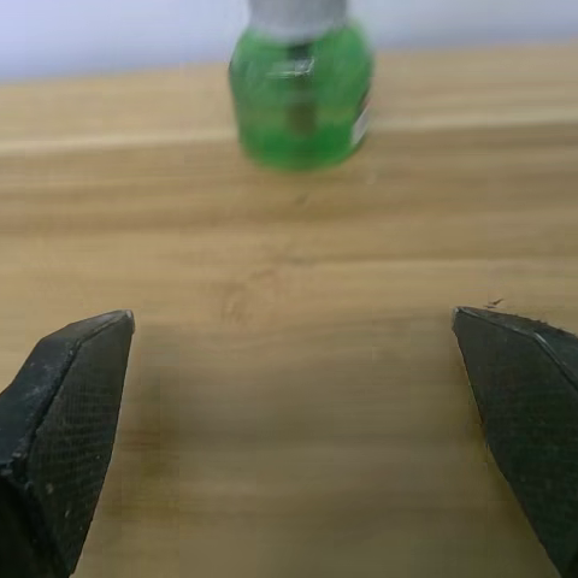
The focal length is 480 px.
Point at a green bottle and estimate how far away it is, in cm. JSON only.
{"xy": [302, 63], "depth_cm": 12.8}
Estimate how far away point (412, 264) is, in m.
0.12
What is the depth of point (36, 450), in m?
0.06
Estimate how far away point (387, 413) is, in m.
0.09
